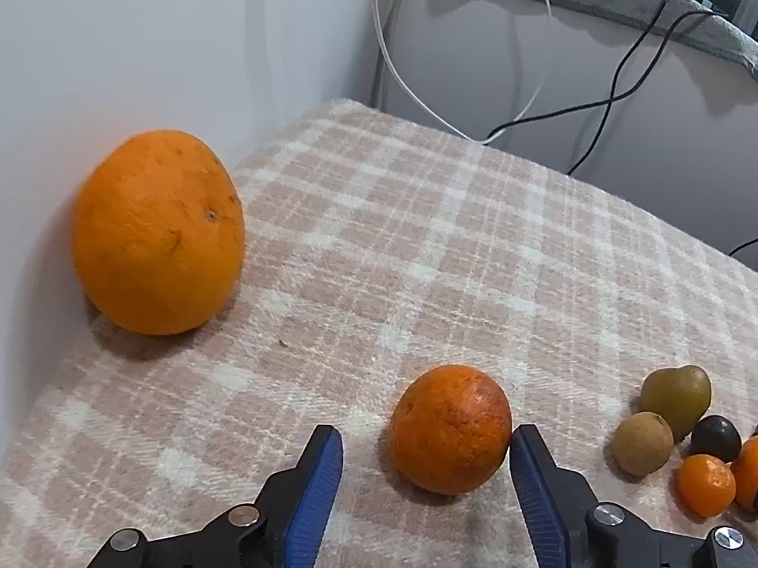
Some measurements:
[INFO] the mid-sized orange at pixel column 451, row 428 width, estimated: 35 millimeters
[INFO] 3D distance between the large orange at pixel column 159, row 232 and the mid-sized orange at pixel column 451, row 428: 101 millimeters
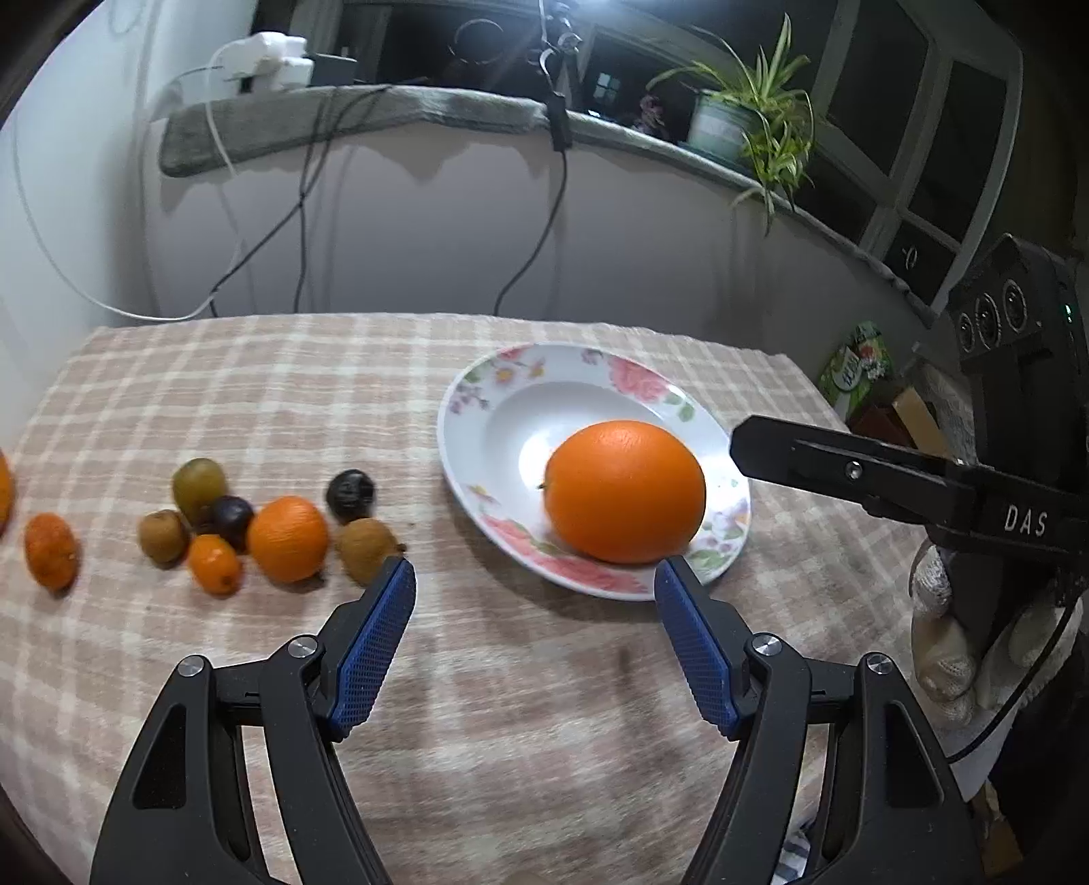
[INFO] the large orange at pixel column 625, row 491 width, estimated: 74 millimeters
[INFO] 3D distance between the large orange at pixel column 625, row 491 and the green carton at pixel column 858, row 361: 810 millimeters
